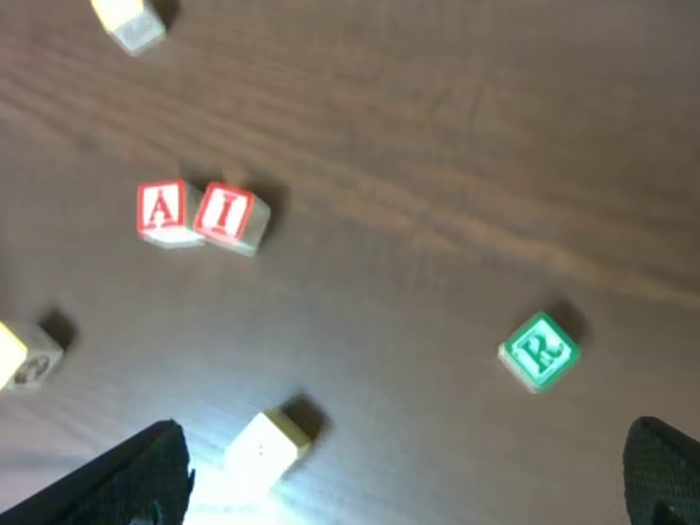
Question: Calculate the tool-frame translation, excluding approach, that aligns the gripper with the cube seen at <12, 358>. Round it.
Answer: left: 23 centimeters, down: 10 centimeters

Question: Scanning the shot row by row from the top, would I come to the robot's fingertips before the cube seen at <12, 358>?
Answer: no

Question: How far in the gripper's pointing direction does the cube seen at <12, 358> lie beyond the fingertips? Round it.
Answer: ~18 centimeters

